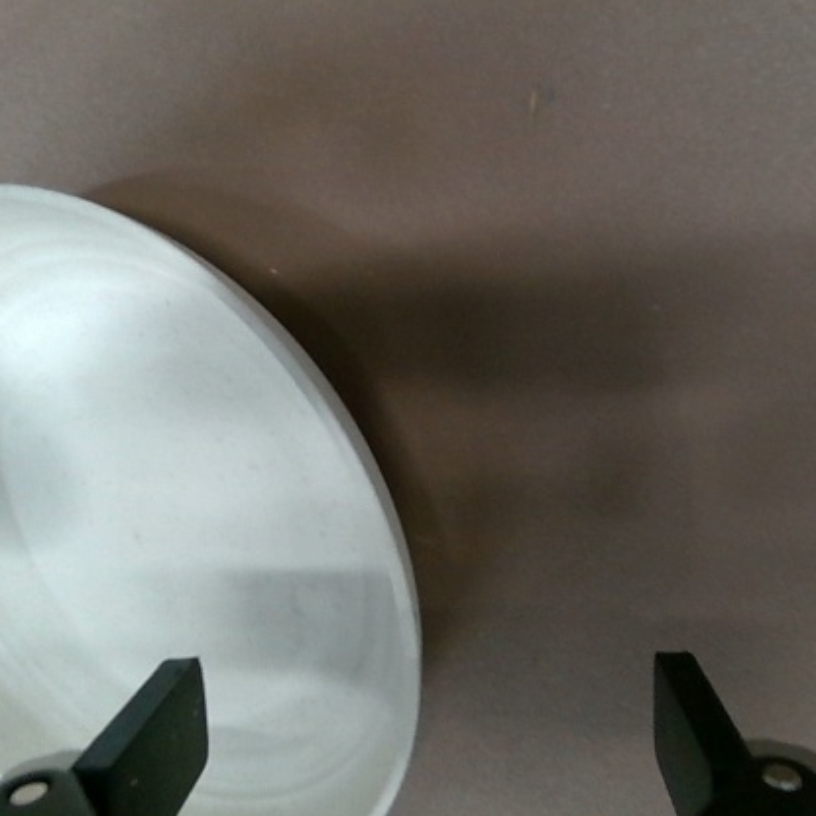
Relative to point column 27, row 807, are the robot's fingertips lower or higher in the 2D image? In the 2D image, the robot's fingertips appear higher than point column 27, row 807.
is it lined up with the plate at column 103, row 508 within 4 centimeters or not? No
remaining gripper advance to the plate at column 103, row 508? Along the gripper's pointing direction, the plate at column 103, row 508 lies ahead of the fingertips by 5.7 centimeters.
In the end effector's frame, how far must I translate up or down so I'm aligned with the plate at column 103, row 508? The TCP, moving up or down in gripper coordinates to center on the plate at column 103, row 508, needs to go 2.0 centimeters up.
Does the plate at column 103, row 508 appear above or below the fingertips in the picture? In the picture, the plate at column 103, row 508 is above the fingertips.
